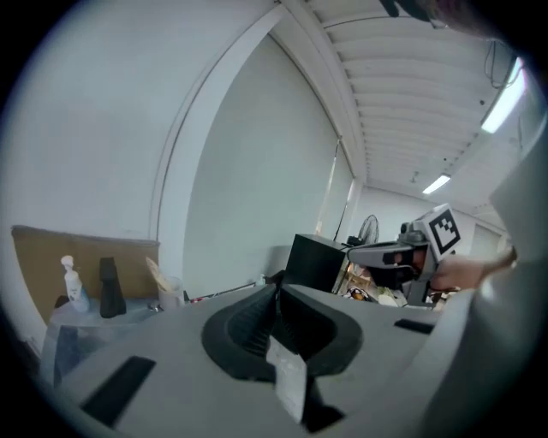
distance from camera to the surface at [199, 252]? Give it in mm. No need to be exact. 704
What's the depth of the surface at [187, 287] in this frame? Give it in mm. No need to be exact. 683
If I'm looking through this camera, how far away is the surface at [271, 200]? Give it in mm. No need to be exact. 1054
